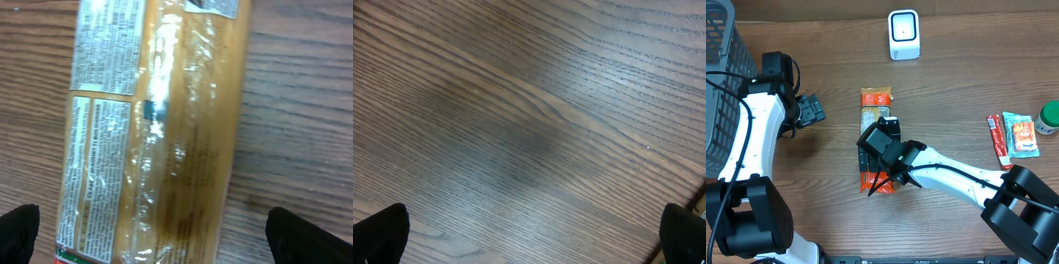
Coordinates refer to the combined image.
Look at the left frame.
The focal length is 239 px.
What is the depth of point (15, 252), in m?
0.082
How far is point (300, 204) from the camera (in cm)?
11.6
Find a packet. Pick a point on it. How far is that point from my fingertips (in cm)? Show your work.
Where the fingertips would meet: at (153, 218), depth ≈ 9.5 cm
Packet: at (163, 125), depth ≈ 10.0 cm
Ahead = object depth - fingertip depth = 10.0 - 9.5 = 0.5 cm
Right of the fingertips ≈ 0.4 cm
Down from the fingertips ≈ -3.7 cm
Distance = √(ahead² + right² + down²) = √(0.5² + 0.4² + (-3.7)²) = 3.8 cm
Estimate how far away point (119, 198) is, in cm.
10.5
